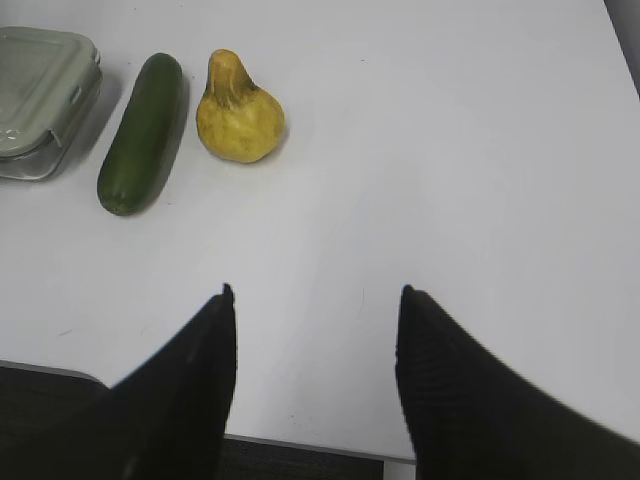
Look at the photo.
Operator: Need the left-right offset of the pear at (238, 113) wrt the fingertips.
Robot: That's 2.2 inches left.
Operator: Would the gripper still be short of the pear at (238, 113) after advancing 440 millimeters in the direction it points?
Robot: nope
